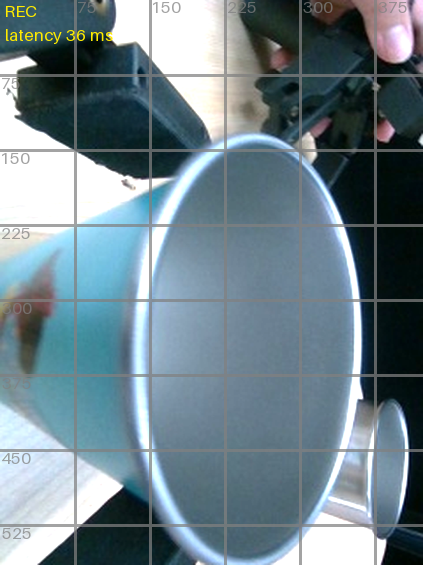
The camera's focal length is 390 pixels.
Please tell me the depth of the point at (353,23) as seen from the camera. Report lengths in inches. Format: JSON {"value_in": 8.3}
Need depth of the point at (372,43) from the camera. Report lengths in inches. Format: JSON {"value_in": 7.9}
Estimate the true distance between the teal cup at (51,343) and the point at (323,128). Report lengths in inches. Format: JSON {"value_in": 10.6}
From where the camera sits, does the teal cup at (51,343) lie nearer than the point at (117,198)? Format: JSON {"value": true}
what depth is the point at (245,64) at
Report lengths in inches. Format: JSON {"value_in": 10.9}
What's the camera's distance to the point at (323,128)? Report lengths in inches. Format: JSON {"value_in": 11.2}
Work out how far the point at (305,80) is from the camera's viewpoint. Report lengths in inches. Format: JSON {"value_in": 8.2}
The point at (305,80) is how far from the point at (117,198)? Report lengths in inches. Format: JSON {"value_in": 4.7}
